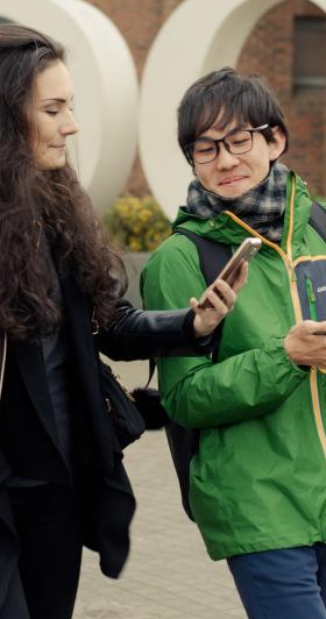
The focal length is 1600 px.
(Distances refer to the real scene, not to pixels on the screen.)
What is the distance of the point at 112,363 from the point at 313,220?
923cm

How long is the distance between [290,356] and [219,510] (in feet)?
1.29

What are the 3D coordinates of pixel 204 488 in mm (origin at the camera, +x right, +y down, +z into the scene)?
(91, 395, 3534)

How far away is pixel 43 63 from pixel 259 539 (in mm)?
1112

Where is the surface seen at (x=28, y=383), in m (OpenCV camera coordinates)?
(-0.27, 0.15, 3.27)

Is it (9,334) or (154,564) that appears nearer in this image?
(9,334)

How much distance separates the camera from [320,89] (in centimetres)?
2633

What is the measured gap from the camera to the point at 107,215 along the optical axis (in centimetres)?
1685

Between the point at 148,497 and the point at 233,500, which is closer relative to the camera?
the point at 233,500

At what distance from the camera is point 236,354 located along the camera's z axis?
11.7ft

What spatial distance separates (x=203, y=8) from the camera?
52.9 ft

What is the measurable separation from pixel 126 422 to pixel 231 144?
677 millimetres

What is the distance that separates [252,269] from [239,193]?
18 cm

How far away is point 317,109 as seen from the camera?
2593cm

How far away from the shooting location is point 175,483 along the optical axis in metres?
8.71

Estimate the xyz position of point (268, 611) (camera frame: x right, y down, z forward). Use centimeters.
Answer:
(23, 65, 345)

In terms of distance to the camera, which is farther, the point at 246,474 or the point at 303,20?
the point at 303,20

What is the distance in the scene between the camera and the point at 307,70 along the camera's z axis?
26.4 meters

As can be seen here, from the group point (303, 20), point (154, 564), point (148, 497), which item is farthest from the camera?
point (303, 20)

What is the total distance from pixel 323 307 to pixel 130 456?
6086 millimetres

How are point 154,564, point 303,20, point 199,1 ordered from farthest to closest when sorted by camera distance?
1. point 303,20
2. point 199,1
3. point 154,564

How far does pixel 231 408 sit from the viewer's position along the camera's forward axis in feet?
11.3

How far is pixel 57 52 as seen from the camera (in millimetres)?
3433
